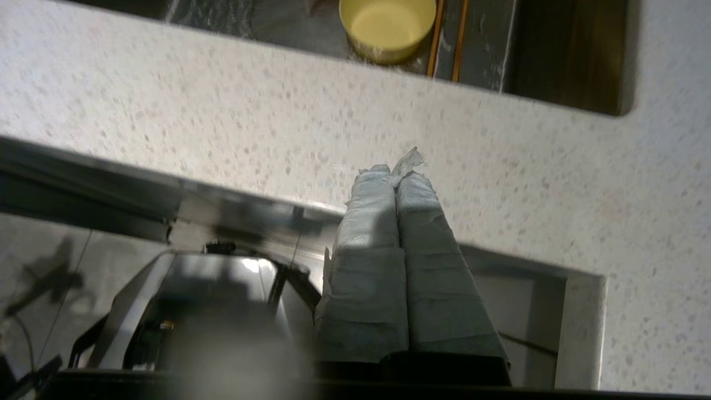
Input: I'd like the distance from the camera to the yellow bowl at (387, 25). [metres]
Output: 0.488 metres
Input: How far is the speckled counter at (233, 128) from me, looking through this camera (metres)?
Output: 0.224 metres
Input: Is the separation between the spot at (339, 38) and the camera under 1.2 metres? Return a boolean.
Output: True
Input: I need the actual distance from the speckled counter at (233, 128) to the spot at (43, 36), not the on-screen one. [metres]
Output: 0.149 metres
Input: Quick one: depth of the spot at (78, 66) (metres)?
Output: 0.234 metres
